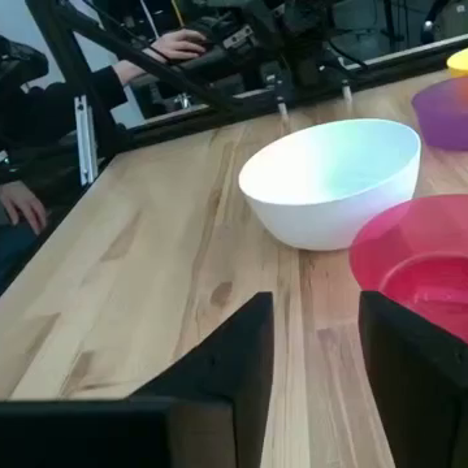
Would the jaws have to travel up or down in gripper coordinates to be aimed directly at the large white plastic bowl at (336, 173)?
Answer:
down
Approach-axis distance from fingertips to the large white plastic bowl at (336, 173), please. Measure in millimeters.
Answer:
328
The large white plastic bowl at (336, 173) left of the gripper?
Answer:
no
